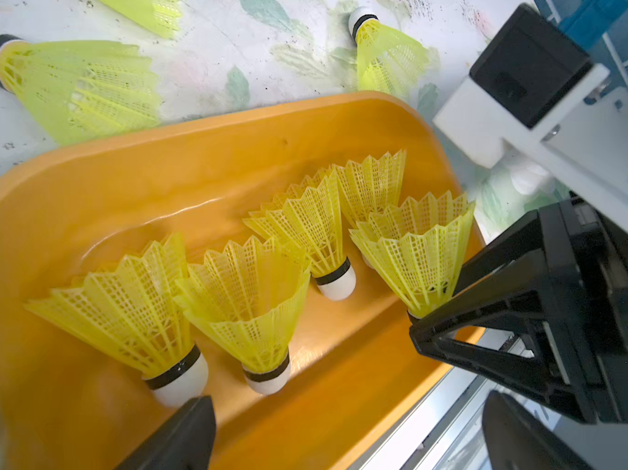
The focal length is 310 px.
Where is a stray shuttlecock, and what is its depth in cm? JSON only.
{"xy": [83, 86], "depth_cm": 15.2}
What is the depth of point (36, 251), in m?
0.132
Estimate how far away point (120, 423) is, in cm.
15.4
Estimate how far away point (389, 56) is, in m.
0.252
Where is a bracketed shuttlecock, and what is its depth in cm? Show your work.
Pixel: (414, 238)
Endpoints: (383, 278), (473, 207)
Size in pixels = √((473 − 383)² + (278 − 207)²) = 115 px
Real size ≈ 5.9 cm
Distance from the camera = focal length × real size ÷ size in pixels = 310 × 5.9 ÷ 115 = 15.9 cm
